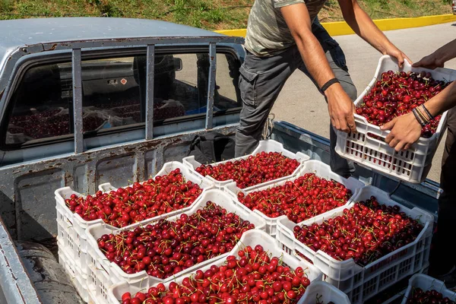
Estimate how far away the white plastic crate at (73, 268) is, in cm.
317.0
